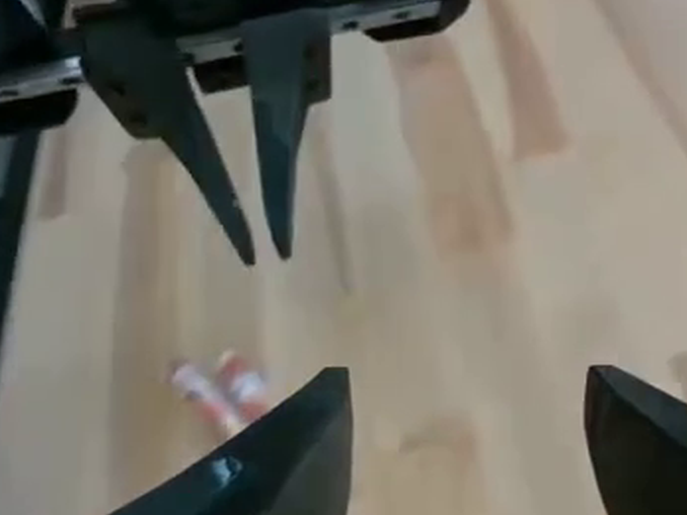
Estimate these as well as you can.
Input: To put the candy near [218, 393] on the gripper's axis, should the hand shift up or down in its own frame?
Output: Down.
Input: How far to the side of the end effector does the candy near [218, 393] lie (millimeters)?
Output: Left: 106mm.
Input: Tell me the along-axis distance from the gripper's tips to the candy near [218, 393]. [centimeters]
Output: 16.1cm.
